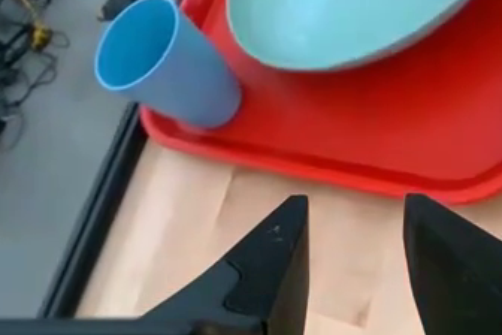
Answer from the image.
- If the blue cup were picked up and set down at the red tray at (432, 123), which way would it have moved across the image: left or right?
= right
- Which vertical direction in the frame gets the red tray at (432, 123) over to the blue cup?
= up
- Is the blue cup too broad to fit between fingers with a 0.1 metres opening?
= no
